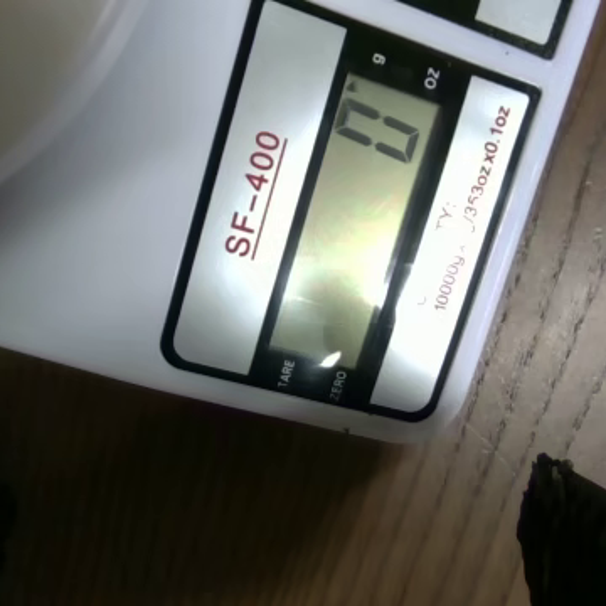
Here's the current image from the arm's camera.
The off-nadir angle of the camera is 9°.
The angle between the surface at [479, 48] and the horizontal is 7°.
